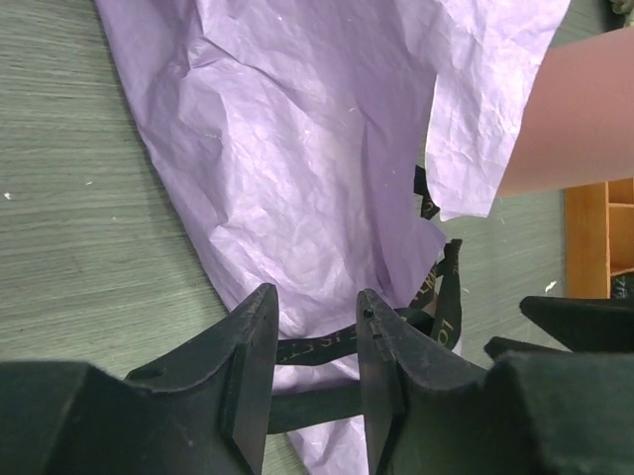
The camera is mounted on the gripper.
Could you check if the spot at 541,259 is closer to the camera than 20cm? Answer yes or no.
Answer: No
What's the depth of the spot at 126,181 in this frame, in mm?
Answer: 240mm
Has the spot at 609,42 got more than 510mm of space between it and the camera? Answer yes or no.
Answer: No
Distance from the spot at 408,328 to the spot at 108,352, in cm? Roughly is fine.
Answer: 20cm
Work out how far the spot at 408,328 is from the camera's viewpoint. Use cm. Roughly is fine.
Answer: 10cm
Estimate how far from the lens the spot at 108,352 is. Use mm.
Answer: 234mm
